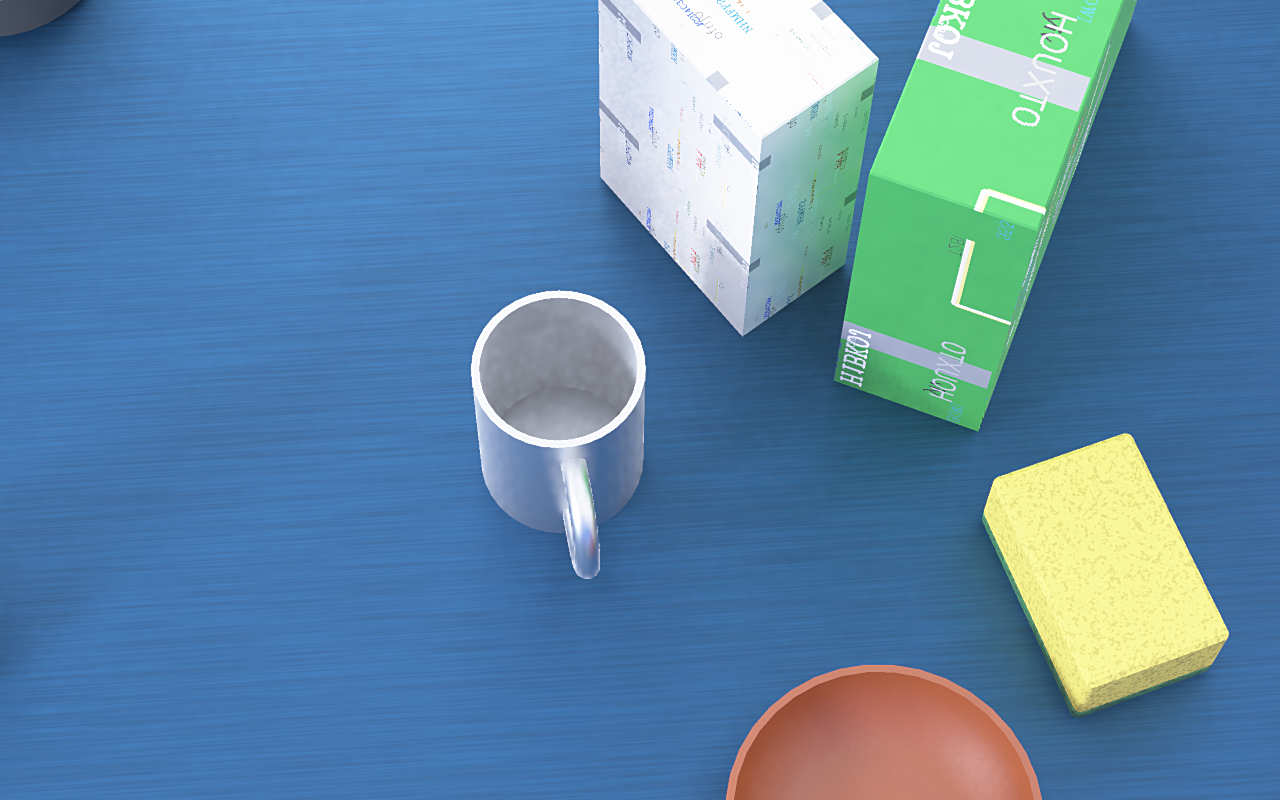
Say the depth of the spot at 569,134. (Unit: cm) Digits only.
117.1
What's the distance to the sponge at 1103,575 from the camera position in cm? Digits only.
104.3
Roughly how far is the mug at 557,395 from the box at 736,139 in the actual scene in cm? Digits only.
16.3
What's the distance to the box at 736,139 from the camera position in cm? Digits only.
100.3
